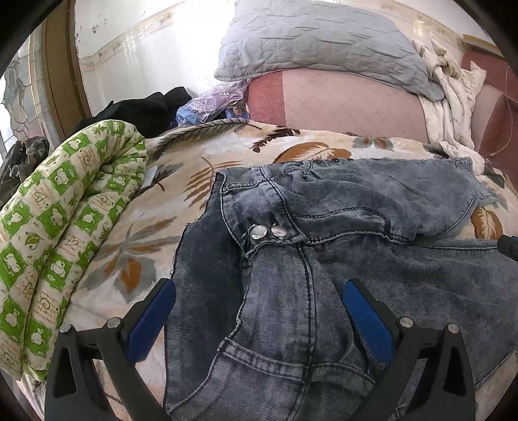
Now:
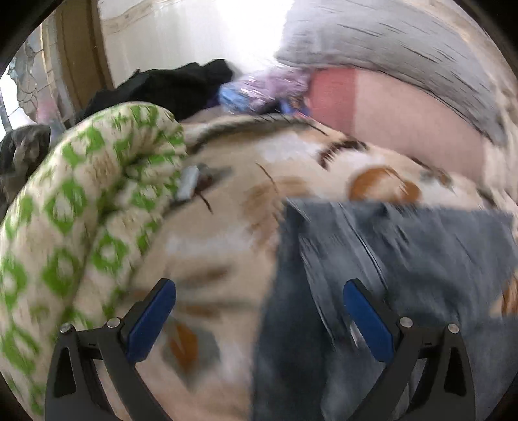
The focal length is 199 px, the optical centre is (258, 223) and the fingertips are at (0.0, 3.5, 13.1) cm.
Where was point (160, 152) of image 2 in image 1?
[127, 155]
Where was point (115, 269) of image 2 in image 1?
[91, 230]
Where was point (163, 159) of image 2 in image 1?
[130, 159]
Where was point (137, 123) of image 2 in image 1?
[110, 132]
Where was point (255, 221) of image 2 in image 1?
[194, 190]
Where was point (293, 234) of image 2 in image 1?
[218, 190]
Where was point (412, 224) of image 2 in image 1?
[328, 167]
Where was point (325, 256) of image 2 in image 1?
[237, 194]
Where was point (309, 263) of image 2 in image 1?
[223, 201]
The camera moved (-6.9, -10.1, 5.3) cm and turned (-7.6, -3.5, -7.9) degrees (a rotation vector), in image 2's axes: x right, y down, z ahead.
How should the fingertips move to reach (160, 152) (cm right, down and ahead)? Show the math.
Match in image 1: (127, 155)
Lens distortion: too large to triangulate
Estimated depth ≈ 23.3 cm
Right of the camera ≈ -13.3 cm
Down from the camera ≈ -9.5 cm
From the fingertips = (right, down, depth) - fingertips = (-13.3, -9.5, 23.3) - (0.0, 3.5, 13.1) = (-13.3, -13.0, 10.2) cm
If I closed now, would that point be between the fingertips? no
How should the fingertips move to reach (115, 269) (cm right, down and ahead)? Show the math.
Match in image 1: (91, 230)
Lens distortion: too large to triangulate
Estimated depth ≈ 16.7 cm
Right of the camera ≈ -15.2 cm
Down from the camera ≈ 4.9 cm
From the fingertips = (right, down, depth) - fingertips = (-15.2, 4.9, 16.7) - (0.0, 3.5, 13.1) = (-15.2, 1.4, 3.6) cm
If I closed now, would that point be between the fingertips? no
